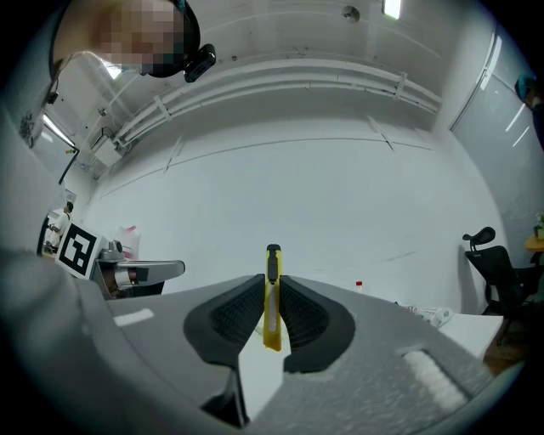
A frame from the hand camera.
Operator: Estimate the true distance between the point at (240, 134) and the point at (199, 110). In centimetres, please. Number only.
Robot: 140.4
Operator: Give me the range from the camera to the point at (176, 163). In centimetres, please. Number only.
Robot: 116.9
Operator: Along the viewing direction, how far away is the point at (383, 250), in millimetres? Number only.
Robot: 610
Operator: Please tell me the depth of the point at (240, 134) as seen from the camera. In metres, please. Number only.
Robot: 1.197
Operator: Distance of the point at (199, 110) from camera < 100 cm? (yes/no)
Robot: no
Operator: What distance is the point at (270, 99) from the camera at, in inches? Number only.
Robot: 56.3
